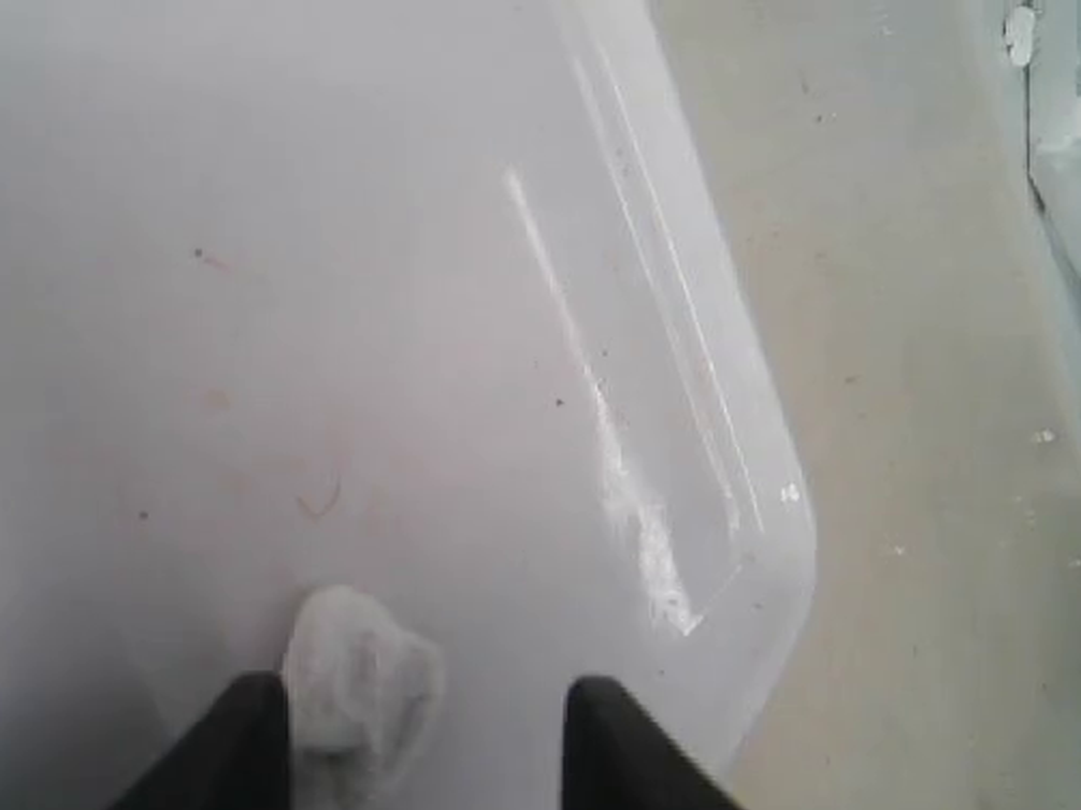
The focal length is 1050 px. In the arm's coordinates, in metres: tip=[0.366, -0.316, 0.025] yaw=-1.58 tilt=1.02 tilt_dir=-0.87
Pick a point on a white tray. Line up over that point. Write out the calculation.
White tray: pixel (162, 316)
Where the gripper would land: (265, 744)
Error right in the picture ≈ -0.019 m
Error up in the picture ≈ 0.054 m
Picture right, in the arm's axes = (cos(yaw), sin(yaw)) = (cos(-1.58), sin(-1.58)) = (-0.009, -1.000)
Picture up, in the arm's axes = (-sin(yaw), cos(yaw)) = (1.000, -0.009)
Move = error right × picture right + error up × picture up = -0.019 × (-0.009, -1.000) + 0.054 × (1.000, -0.009) = (0.054, 0.019) m
Goal = tip + move = (0.366, -0.316) + (0.054, 0.019) = (0.420, -0.297) m
Distance to move = √(0.054² + 0.019²) = 0.057 m
Lined up before the move (within 0.02 m)? 0.057 ≥ 0.02, so no
